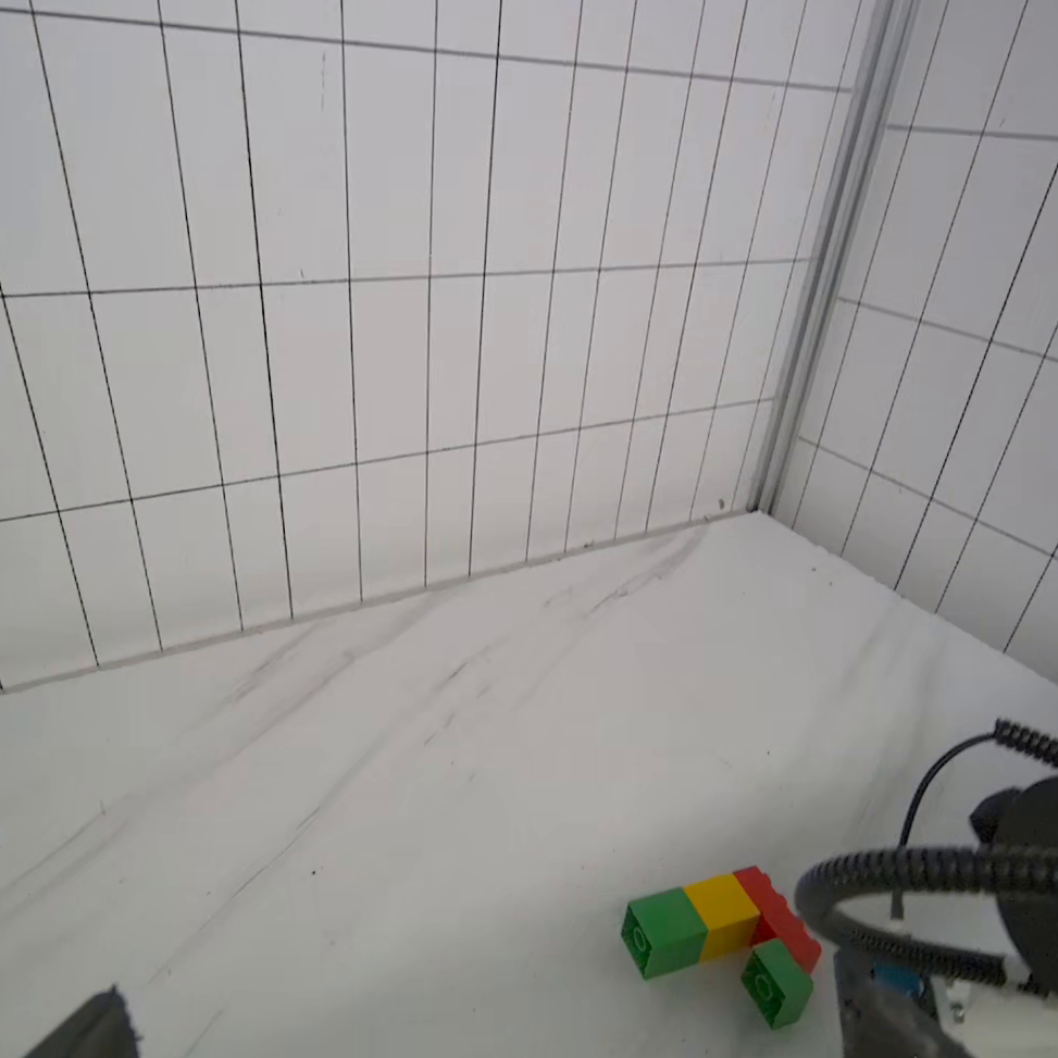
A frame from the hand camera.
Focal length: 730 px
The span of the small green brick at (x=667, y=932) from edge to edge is 46 millimetres.
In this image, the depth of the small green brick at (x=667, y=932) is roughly 433 millimetres.
